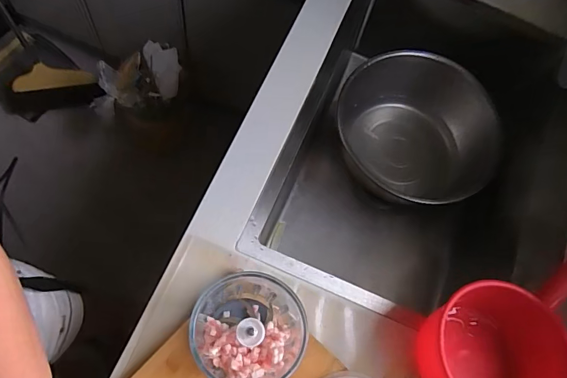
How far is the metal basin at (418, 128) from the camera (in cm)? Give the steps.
Opposite edges: (336, 128), (501, 128)
Actual span ≈ 32.8 cm
Span in the image = 501 - 336 = 165 px
Focal length ≈ 410 px
Distance from the camera = focal length * actual span / span in the image = 410 * 32.8 / 165 = 81.5 cm
